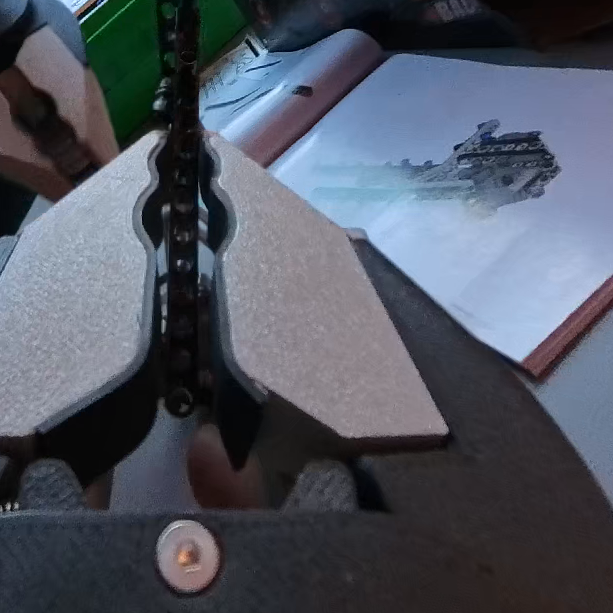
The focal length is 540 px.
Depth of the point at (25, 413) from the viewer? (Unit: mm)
65 mm
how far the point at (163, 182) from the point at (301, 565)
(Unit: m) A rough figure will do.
0.09 m
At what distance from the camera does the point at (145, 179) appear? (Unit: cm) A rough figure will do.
10 cm
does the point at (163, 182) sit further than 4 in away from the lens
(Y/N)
Y
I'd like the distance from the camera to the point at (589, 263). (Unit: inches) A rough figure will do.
8 in
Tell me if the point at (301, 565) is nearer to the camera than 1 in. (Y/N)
N
